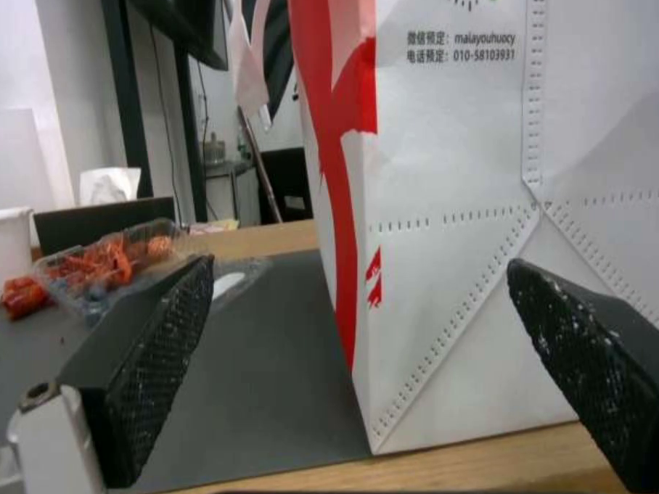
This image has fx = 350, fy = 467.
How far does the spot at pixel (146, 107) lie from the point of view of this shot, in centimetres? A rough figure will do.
106 cm
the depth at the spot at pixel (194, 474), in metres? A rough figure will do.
0.19 m
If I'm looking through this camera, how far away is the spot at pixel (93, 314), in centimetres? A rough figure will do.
39 cm
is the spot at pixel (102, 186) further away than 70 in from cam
nope
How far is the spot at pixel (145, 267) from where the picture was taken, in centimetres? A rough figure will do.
57 cm
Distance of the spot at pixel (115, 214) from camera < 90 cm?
yep
